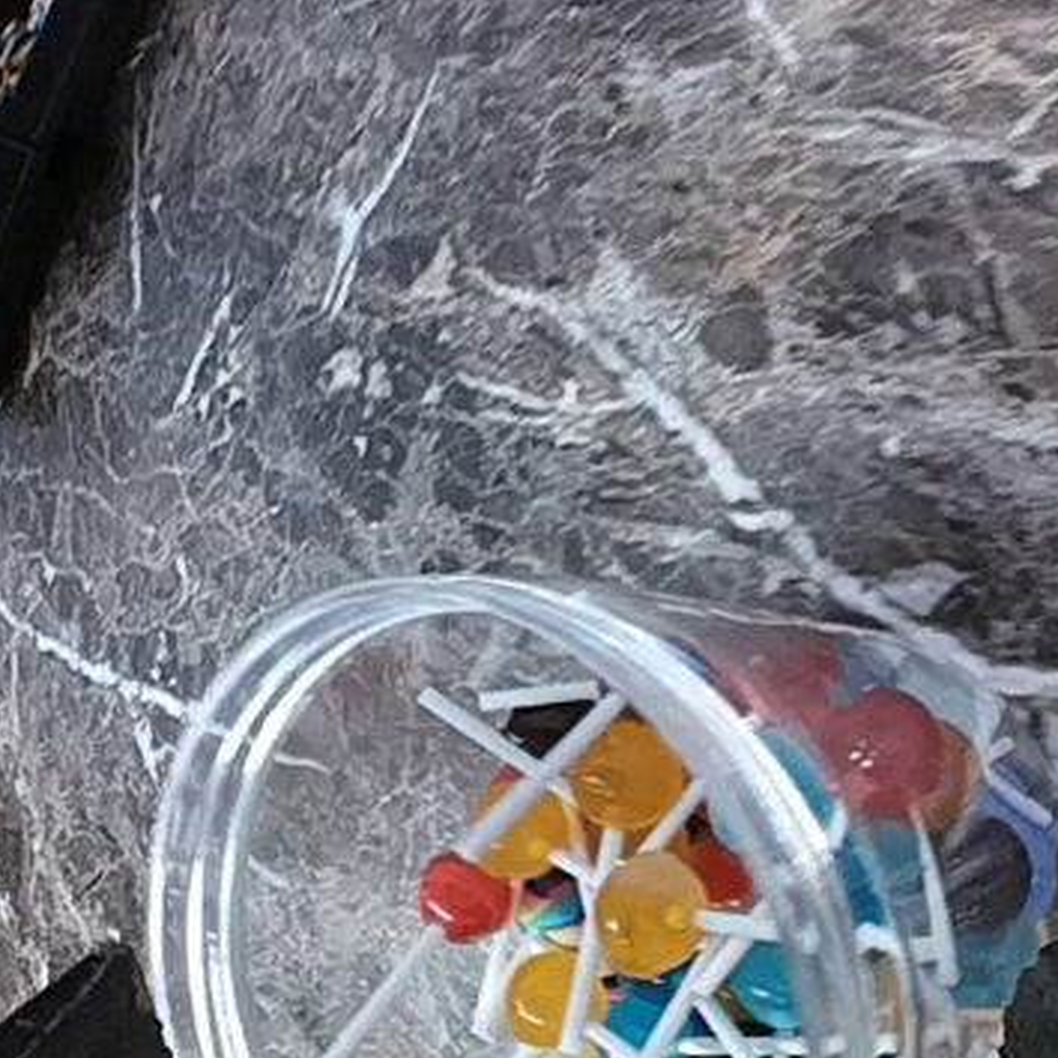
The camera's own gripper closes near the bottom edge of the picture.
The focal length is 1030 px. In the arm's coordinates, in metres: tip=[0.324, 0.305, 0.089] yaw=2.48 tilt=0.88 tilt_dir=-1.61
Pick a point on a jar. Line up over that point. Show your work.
Jar: pixel (413, 1002)
Spot straight below the gripper: (700, 972)
Error right in the picture ~ -0.102 m
Error up in the picture ~ -0.033 m
Picture right, in the arm's axes = (cos(yaw), sin(yaw)) = (cos(2.48), sin(2.48)) = (-0.789, 0.614)
Picture up, in the arm's axes = (-sin(yaw), cos(yaw)) = (-0.614, -0.789)
Move = error right * picture right + error up * picture up = -0.102 * (-0.789, 0.614) + (-0.033) * (-0.614, -0.789) = (0.101, -0.037) m
Target = tip + move = (0.324, 0.305) + (0.101, -0.037) = (0.425, 0.268) m
Length of the move = sqrt(0.101**2 + (-0.037)**2) = 0.108 m
Lined up already (within 0.02 m)? 0.108 >= 0.02, so no
